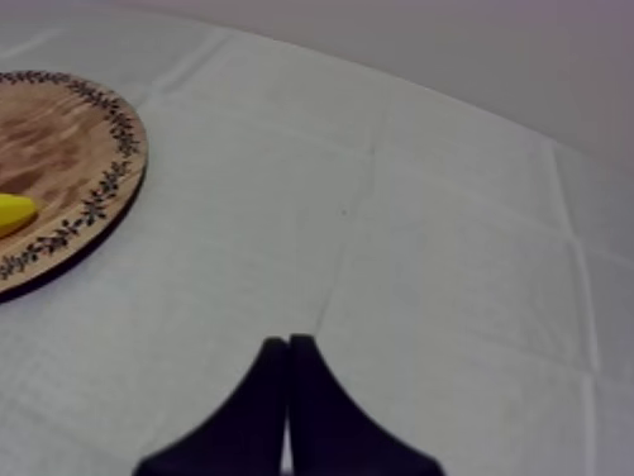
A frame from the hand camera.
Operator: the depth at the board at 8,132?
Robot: 0.371 metres, roughly.
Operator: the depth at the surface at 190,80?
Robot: 0.492 metres, roughly.
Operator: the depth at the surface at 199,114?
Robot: 0.455 metres, roughly.
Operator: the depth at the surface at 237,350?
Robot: 0.292 metres, roughly.
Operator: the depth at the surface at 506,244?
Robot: 0.425 metres, roughly.
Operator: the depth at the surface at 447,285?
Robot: 0.374 metres, roughly.
